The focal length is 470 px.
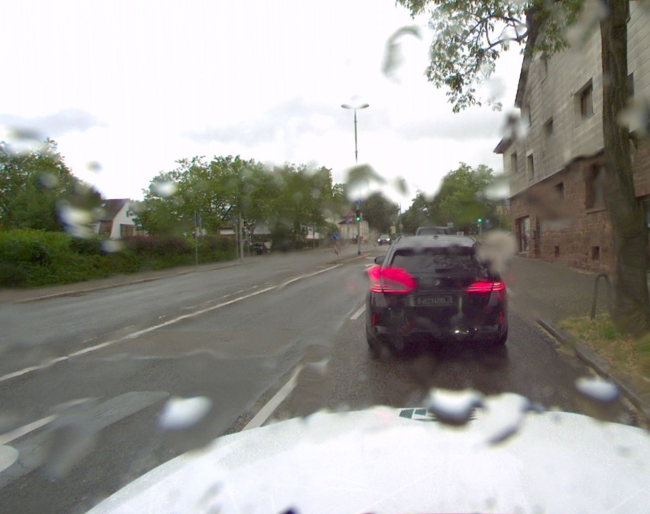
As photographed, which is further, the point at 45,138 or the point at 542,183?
the point at 45,138

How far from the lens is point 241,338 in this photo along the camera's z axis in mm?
7453

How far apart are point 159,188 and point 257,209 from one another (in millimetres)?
11108

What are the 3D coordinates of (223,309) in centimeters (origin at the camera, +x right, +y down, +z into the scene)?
(-196, 105, 1056)

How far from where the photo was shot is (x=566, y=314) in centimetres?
718

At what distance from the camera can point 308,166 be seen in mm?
58603

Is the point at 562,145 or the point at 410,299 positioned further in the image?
the point at 562,145

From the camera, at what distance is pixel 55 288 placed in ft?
65.1

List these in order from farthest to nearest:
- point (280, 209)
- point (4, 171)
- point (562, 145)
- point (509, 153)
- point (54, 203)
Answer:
point (4, 171), point (280, 209), point (54, 203), point (509, 153), point (562, 145)

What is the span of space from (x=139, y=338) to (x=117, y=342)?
0.90ft

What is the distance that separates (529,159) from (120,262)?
19791 millimetres

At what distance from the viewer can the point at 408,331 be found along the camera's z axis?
5454 millimetres

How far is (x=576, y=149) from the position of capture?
13.4 meters

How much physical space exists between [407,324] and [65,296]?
14958 millimetres

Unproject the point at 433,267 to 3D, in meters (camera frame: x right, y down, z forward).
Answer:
(1.33, 0.13, 5.43)

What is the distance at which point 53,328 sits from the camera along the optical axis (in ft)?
31.5

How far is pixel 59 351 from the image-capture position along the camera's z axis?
7.44 metres

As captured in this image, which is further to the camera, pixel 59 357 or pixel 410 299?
pixel 59 357

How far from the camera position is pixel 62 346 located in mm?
7717

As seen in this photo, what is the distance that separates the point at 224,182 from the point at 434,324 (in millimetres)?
55964

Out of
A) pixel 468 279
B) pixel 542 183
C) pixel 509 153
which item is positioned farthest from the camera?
pixel 509 153

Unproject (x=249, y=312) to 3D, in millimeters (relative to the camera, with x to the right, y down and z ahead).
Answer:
(-1365, 1076, 10001)

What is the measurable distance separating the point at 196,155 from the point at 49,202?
18443 mm
